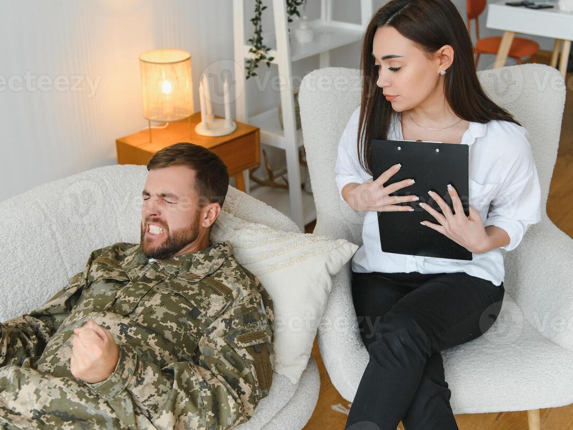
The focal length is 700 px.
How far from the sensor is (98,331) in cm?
113

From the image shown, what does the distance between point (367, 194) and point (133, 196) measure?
60cm

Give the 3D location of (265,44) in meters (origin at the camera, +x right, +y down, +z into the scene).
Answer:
(-0.08, -0.66, 2.71)

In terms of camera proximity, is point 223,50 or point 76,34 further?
point 223,50

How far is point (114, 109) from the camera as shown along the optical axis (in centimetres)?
233

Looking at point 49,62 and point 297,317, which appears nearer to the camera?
point 297,317

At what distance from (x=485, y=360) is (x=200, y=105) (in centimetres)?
155

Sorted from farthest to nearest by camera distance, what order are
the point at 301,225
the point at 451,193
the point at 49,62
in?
1. the point at 301,225
2. the point at 49,62
3. the point at 451,193

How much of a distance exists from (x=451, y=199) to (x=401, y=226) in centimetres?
14

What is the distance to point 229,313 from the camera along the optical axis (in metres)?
1.38

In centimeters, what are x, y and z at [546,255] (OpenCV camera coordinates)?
(60, 9, 163)

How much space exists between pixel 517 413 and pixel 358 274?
0.66 m

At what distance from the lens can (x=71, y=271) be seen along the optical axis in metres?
1.62

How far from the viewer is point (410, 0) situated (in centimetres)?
144

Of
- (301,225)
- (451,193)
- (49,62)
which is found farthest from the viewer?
(301,225)

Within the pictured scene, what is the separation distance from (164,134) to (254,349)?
117 cm

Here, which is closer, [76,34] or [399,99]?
[399,99]

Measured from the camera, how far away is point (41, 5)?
6.56ft

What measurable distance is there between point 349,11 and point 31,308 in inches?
86.5

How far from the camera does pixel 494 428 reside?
185 centimetres

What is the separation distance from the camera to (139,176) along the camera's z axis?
5.81 ft

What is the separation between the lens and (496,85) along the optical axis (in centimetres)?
180

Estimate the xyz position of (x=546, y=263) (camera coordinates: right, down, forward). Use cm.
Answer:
(60, 11, 162)
